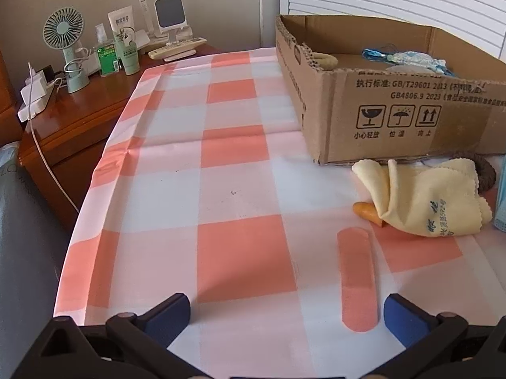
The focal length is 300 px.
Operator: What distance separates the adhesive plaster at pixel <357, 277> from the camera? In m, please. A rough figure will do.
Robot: About 0.17 meters from the camera.
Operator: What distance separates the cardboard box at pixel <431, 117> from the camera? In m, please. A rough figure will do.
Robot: About 0.20 meters from the camera.
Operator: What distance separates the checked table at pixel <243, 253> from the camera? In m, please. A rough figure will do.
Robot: About 0.18 meters from the camera.
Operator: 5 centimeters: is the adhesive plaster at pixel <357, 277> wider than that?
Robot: no
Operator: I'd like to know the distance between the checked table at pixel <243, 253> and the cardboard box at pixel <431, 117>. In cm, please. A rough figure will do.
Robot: approx 17 centimeters
